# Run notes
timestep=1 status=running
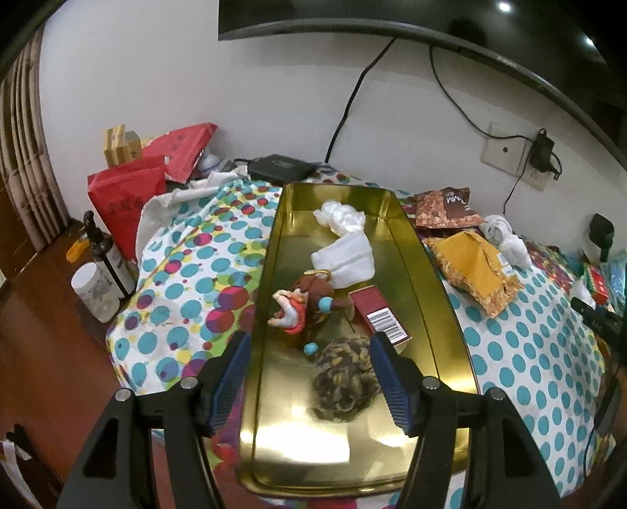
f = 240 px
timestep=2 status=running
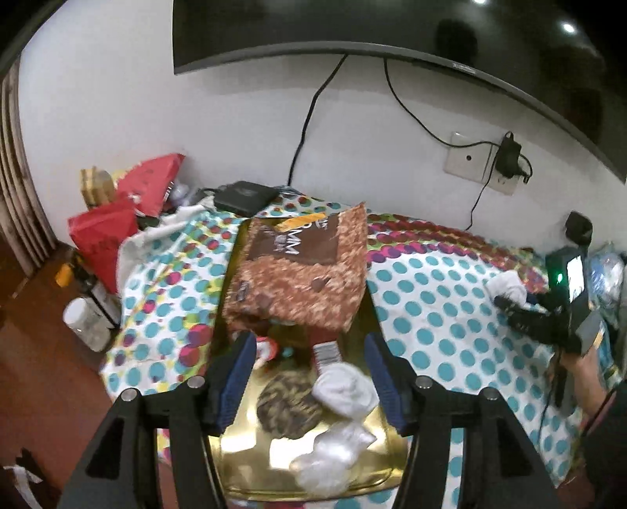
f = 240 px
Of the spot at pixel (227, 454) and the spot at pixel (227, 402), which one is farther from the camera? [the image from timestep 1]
the spot at pixel (227, 454)
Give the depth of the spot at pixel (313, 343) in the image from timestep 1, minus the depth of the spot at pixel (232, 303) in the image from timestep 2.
-31 mm
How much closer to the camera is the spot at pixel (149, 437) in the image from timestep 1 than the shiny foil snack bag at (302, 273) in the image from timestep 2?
144 mm
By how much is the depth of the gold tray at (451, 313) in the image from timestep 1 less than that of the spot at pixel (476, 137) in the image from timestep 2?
145 mm
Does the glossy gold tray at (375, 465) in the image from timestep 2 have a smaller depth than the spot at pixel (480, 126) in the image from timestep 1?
yes
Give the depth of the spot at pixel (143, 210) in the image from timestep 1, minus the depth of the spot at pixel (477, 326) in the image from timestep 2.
48 mm
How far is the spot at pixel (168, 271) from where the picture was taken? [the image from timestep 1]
262 mm
